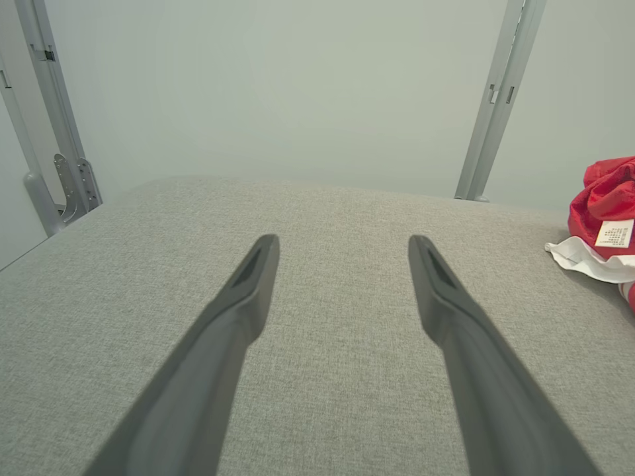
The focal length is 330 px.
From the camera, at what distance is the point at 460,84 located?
0.570 m

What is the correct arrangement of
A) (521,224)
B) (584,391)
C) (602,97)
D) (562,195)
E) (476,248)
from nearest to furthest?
(584,391), (476,248), (521,224), (602,97), (562,195)

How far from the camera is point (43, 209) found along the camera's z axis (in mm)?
686

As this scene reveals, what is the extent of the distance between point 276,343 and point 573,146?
71.9cm

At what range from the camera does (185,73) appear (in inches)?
24.31

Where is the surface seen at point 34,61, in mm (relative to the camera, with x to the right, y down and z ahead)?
(-568, -354, 630)

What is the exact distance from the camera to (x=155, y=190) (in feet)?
1.324

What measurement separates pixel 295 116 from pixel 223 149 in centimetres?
17.3

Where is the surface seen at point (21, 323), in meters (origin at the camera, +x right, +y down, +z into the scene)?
(-0.213, 0.062, 0.234)

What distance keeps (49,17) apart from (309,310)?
769mm

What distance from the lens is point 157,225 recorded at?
0.340m

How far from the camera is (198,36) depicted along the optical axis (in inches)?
22.87

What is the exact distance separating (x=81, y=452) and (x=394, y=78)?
2.094 feet

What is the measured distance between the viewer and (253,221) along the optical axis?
35.4 cm

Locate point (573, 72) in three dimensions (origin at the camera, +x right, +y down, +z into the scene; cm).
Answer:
(47.8, -30.9, 54.7)

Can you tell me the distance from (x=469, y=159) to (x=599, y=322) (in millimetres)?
447

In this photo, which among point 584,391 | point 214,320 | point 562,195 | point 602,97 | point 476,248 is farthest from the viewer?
point 562,195

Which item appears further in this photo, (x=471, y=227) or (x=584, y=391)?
(x=471, y=227)

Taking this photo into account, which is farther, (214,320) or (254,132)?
(254,132)

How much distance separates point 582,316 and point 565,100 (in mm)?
522

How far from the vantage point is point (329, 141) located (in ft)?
2.128

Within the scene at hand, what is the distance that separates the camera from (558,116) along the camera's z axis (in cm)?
58.5

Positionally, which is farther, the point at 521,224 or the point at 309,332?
the point at 521,224
